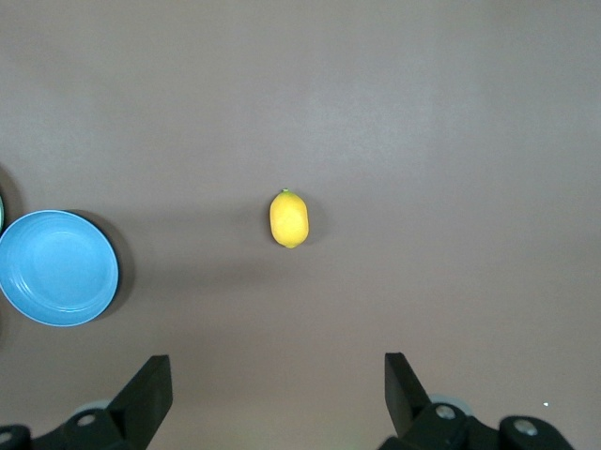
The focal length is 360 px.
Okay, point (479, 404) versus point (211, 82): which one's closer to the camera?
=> point (211, 82)
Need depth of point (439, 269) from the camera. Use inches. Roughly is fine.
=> 24
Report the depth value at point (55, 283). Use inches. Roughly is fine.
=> 24
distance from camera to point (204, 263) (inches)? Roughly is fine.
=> 24
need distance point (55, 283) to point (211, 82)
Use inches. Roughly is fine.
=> 17
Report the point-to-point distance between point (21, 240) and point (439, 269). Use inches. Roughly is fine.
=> 27
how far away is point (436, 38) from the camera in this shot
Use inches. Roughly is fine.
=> 22
